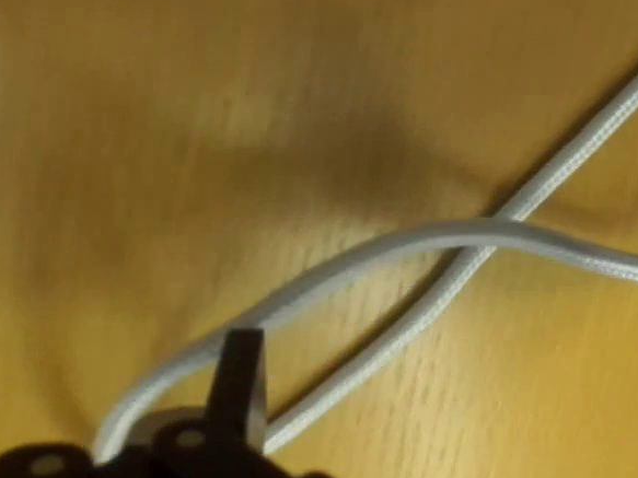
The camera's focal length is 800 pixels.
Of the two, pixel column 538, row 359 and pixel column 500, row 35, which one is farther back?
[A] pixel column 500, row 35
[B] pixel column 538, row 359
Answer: B
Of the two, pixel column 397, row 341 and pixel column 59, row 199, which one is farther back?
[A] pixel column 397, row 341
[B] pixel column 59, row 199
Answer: A
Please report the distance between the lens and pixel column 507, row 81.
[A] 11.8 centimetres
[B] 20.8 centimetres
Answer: B
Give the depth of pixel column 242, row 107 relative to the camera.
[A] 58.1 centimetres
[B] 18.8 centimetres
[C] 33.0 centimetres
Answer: B
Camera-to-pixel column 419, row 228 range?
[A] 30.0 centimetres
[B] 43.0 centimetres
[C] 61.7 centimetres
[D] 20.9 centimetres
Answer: D
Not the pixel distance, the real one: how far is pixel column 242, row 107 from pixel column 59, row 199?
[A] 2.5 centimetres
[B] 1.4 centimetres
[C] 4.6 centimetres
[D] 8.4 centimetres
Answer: C
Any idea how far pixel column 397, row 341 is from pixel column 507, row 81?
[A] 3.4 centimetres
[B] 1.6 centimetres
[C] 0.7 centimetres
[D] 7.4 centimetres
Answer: D
